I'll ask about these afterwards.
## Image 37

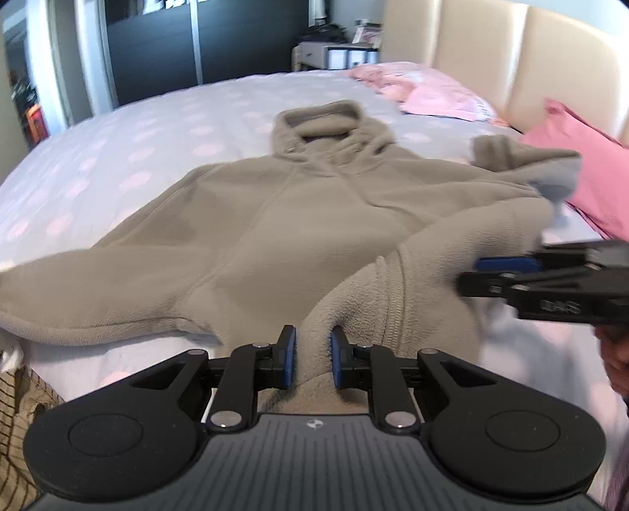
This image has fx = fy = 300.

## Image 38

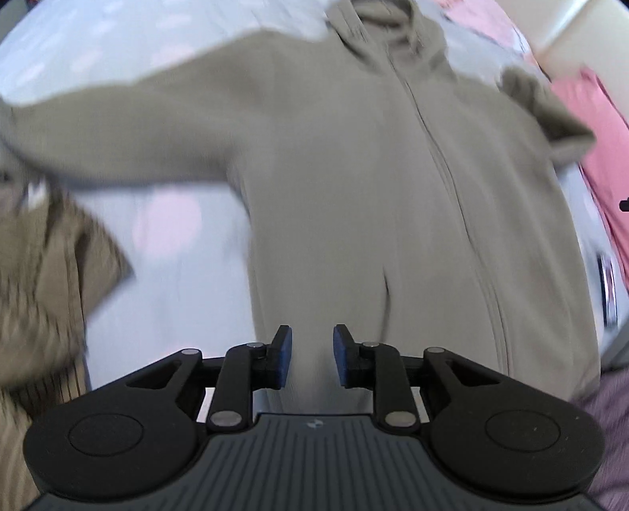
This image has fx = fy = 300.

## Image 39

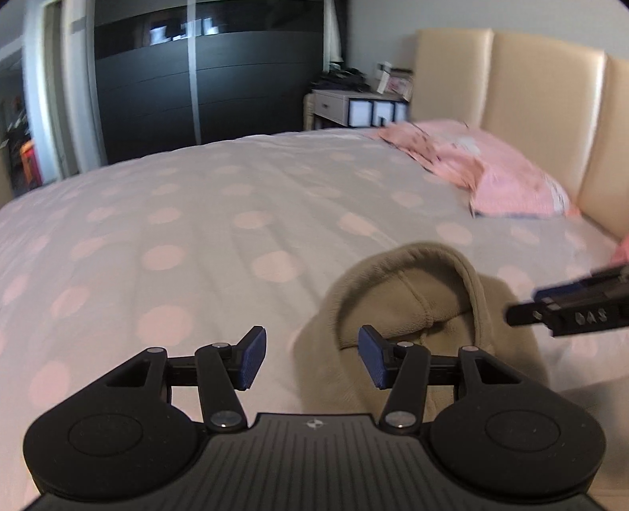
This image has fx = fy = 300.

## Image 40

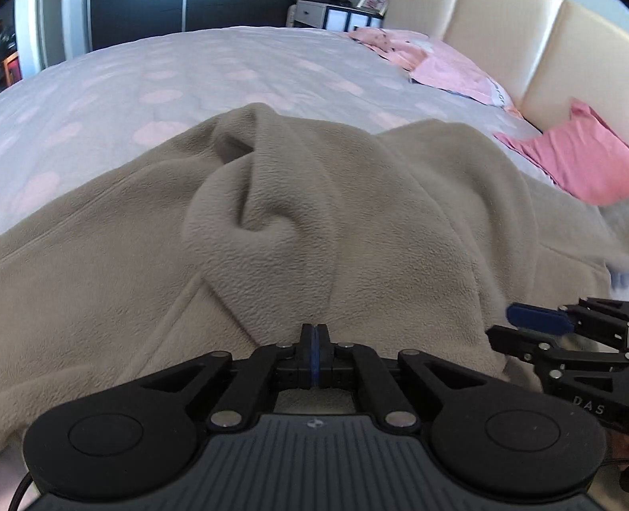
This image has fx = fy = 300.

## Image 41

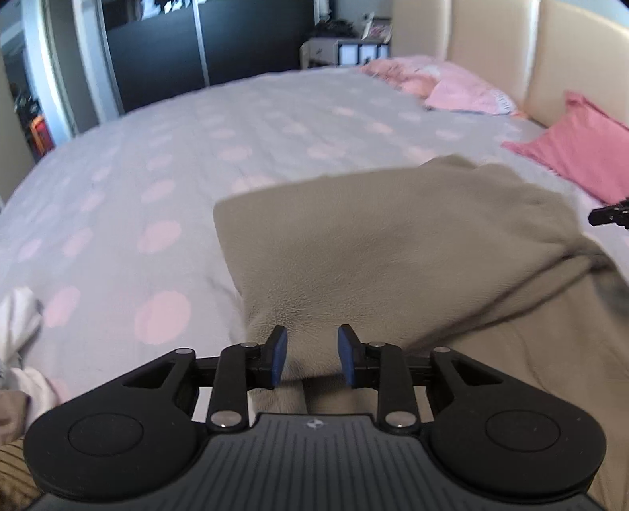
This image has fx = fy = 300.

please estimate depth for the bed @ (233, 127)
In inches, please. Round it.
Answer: 28
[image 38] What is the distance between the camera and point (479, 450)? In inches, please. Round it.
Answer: 2
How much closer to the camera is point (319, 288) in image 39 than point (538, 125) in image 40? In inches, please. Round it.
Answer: 13
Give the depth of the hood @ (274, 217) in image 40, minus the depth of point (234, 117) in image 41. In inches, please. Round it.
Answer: -24
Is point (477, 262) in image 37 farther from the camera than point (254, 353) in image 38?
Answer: Yes
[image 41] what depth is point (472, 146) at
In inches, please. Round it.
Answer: 23
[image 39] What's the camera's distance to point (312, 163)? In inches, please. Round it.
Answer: 30
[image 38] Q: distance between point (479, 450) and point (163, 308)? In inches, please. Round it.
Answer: 11
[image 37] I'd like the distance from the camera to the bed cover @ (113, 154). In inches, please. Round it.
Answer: 25
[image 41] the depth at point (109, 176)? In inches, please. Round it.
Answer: 23
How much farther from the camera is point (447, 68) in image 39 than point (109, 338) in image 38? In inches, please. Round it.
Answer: 29
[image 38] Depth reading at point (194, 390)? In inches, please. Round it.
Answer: 3
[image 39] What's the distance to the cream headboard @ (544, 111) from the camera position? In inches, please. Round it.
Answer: 26
